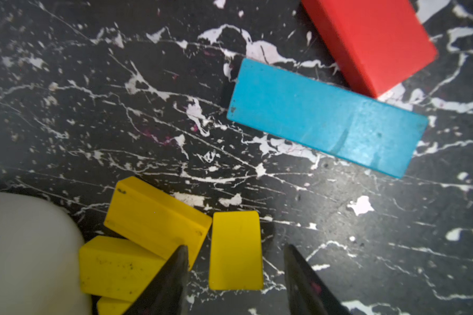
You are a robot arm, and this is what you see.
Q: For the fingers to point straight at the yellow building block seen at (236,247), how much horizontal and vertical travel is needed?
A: Left 0.001 m and up 0.002 m.
